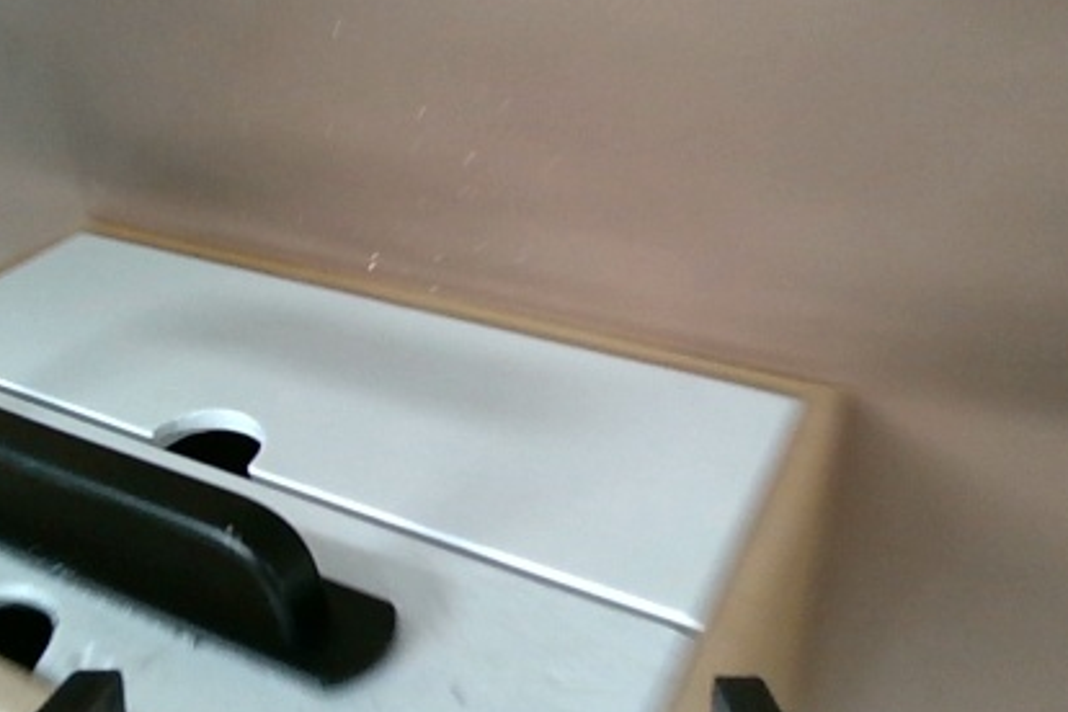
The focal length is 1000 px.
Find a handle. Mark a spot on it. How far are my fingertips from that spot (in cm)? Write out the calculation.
Where the fingertips would meet: pixel (428, 697), depth ~ 16.4 cm
Handle: pixel (104, 524), depth ~ 26.5 cm
Ahead = object depth - fingertip depth = 26.5 - 16.4 = 10.1 cm
Right of the fingertips ~ -9.3 cm
Down from the fingertips ~ -0.9 cm
Distance = sqrt(ahead**2 + right**2 + down**2) = sqrt(10.1**2 + (-9.3)**2 + (-0.9)**2) = 13.8 cm
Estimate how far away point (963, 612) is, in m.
0.33
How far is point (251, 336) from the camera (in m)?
0.36
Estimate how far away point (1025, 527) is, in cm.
30.1
